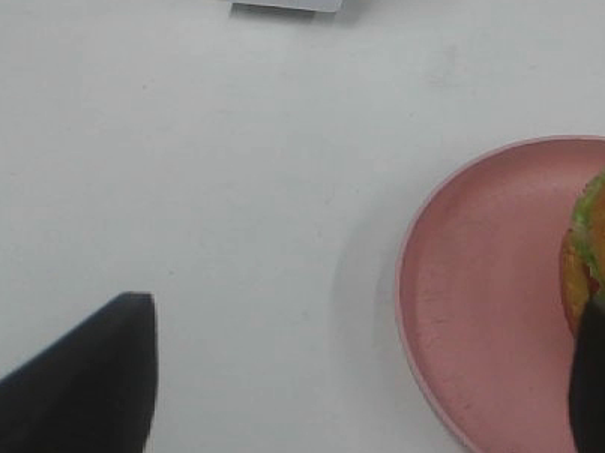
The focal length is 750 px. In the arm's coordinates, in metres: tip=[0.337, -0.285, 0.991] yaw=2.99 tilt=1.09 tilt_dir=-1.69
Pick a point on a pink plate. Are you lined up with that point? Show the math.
Pink plate: pixel (476, 318)
Going straight down, the gripper lands: below the image
Error right in the image ≈ 0.048 m
Error up in the image ≈ 0.130 m
Image right, in the arm's axes = (cos(yaw), sin(yaw)) = (cos(2.99), sin(2.99)) = (-0.989, 0.151)
Image up, in the arm's axes = (-sin(yaw), cos(yaw)) = (-0.151, -0.989)
Move = error right · image right + error up · image up = 0.048 · (-0.989, 0.151) + 0.130 · (-0.151, -0.989) = (-0.067, -0.121) m
New position = tip + move = (0.337, -0.285) + (-0.067, -0.121) = (0.270, -0.406) m
Length of the move = √((-0.067)² + (-0.121)²) = 0.138 m
Lined up (within 0.02 m)? 0.138 ≥ 0.02, so no
